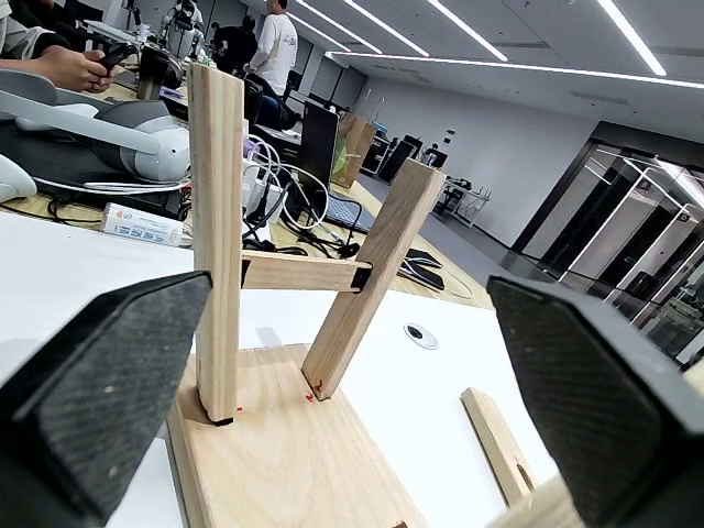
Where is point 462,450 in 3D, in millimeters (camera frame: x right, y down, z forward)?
(117, 185, 346)

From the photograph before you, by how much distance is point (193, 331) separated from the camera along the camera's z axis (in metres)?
0.084

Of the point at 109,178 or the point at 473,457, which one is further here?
the point at 109,178

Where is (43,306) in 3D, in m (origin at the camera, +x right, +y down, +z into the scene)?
(-0.253, 0.028, 0.275)

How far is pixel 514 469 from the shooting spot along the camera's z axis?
33.3cm

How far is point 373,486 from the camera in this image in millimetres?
237

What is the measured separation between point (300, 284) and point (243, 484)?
12.6 centimetres

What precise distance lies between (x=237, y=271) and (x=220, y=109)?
7.4cm

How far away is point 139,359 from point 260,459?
18.8 centimetres

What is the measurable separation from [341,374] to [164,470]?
13.9 centimetres

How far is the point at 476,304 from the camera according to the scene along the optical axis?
804 millimetres

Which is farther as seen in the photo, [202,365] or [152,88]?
[152,88]

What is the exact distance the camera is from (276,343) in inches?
14.16

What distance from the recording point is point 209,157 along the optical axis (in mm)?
145

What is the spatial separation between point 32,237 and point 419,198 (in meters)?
0.383

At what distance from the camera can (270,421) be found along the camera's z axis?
24.6cm

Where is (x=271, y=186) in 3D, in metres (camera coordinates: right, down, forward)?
(-0.134, -0.146, 0.567)

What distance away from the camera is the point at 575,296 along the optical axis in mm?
67

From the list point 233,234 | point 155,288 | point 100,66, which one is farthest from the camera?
point 100,66

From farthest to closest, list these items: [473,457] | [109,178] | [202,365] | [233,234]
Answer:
[109,178] → [473,457] → [202,365] → [233,234]

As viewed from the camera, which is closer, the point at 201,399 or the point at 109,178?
the point at 201,399

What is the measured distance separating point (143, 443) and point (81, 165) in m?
0.553

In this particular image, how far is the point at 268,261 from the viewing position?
20.5 centimetres
